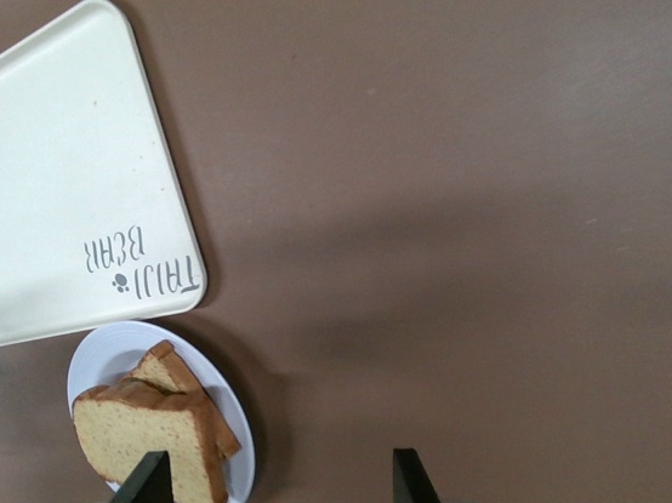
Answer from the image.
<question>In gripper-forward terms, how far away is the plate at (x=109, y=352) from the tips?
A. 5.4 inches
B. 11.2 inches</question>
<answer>B.</answer>
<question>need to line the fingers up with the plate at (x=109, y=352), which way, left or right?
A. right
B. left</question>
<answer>B.</answer>
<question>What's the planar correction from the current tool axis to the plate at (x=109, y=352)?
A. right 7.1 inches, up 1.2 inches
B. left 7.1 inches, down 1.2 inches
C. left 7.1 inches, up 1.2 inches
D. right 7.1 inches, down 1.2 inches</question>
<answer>B.</answer>
